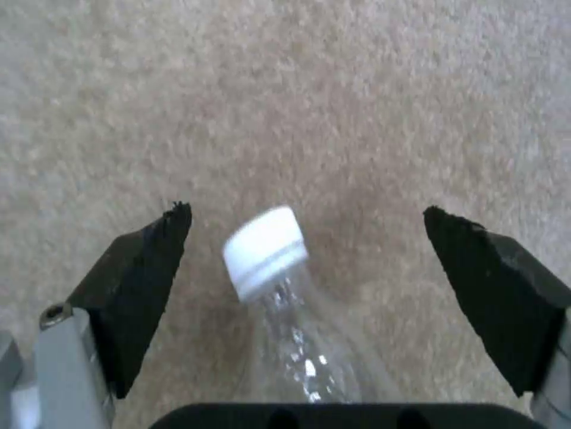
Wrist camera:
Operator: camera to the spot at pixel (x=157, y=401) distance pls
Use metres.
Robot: 0.121 metres from the camera.
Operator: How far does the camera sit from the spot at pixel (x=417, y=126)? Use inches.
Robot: Roughly 6.9 inches.
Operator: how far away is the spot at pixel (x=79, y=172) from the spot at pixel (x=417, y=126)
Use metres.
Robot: It comes to 0.180 metres.
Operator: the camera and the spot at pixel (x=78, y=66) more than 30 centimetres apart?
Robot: no
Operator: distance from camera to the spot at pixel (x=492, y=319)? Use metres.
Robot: That's 0.089 metres.
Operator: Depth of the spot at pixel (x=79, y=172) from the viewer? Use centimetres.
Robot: Maybe 12.7 centimetres.
